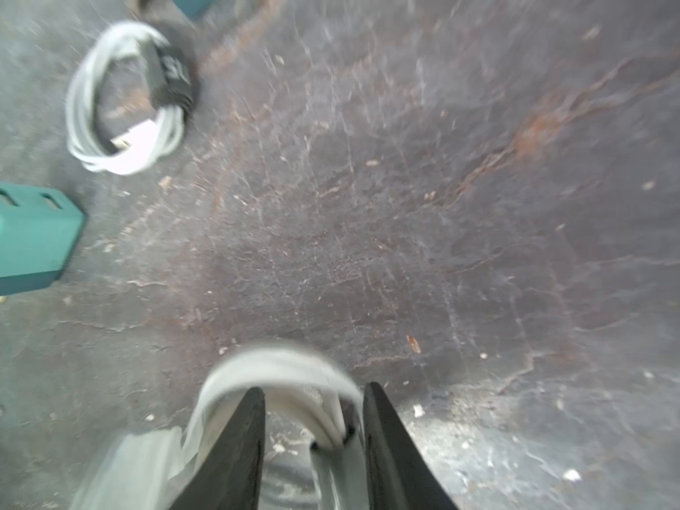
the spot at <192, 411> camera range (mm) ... 137
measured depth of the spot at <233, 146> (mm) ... 121
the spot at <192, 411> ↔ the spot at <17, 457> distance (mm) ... 140
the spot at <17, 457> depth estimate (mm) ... 162
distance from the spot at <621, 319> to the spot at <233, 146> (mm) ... 155
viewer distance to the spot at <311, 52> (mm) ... 112
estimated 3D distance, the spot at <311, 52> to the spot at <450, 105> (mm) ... 57
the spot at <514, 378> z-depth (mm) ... 112
